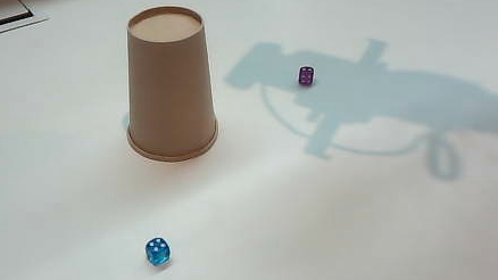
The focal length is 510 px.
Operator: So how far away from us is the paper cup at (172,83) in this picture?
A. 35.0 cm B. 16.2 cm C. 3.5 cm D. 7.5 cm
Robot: A
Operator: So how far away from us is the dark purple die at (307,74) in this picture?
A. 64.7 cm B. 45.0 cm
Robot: B
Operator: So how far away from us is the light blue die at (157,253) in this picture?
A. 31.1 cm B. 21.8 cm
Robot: A
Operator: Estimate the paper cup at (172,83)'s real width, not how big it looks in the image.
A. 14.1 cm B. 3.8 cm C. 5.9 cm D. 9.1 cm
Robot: C
